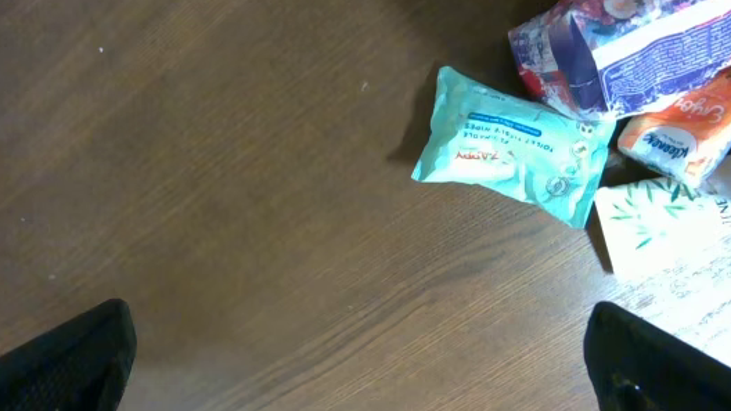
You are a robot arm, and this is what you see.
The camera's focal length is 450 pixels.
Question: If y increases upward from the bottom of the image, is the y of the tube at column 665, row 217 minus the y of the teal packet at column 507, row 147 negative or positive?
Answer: negative

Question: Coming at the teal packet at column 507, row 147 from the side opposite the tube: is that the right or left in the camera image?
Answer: left

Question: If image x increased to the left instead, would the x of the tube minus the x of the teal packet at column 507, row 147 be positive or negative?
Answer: negative

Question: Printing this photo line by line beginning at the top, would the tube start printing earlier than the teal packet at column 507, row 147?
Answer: no

